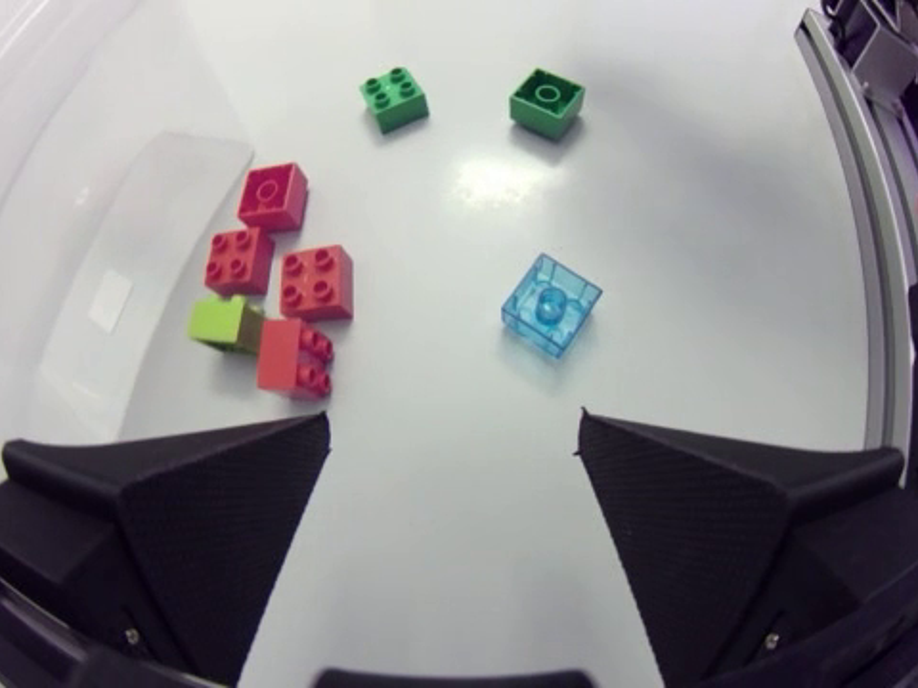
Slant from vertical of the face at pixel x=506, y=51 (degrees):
90 degrees
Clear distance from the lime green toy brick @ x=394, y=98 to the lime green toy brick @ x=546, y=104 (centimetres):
5.0 centimeters
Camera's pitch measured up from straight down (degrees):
15 degrees
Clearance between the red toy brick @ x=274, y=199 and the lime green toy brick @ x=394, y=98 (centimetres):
5.2 centimeters
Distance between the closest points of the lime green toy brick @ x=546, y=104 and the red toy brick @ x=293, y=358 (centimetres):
15.3 centimeters
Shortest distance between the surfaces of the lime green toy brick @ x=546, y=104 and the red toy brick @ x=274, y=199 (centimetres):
11.9 centimeters
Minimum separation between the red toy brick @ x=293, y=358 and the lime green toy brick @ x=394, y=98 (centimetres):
12.4 centimeters
